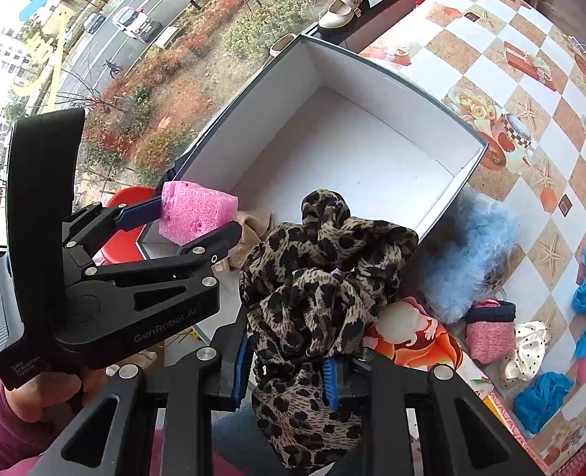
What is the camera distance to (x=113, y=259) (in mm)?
436

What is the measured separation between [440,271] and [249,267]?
19.1 centimetres

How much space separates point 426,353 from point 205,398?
194mm

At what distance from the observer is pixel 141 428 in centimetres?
4.8

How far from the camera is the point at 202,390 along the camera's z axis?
0.201 ft

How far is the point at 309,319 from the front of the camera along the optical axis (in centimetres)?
8.5

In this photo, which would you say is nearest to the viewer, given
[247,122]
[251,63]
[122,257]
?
[247,122]

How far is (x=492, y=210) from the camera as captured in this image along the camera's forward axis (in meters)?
0.19

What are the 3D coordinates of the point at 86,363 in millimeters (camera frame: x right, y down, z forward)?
(-84, 51, 72)

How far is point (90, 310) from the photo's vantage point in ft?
0.28

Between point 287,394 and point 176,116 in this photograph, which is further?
point 176,116

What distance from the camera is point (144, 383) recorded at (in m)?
0.06

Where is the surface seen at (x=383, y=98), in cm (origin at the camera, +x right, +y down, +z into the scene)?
(9.1, -13.8, 22.2)

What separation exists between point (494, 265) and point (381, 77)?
201mm

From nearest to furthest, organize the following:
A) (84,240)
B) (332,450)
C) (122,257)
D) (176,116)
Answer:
1. (332,450)
2. (84,240)
3. (122,257)
4. (176,116)

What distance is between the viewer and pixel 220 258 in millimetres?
156

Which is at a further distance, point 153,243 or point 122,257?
point 122,257

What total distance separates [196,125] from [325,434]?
224.2 centimetres

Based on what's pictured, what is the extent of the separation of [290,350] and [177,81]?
2.73m

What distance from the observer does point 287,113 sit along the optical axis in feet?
0.96

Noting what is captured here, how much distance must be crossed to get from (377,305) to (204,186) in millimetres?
237

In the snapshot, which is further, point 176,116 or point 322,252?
point 176,116

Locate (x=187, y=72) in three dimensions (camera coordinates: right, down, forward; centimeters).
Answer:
(-100.7, -159.0, 198.7)
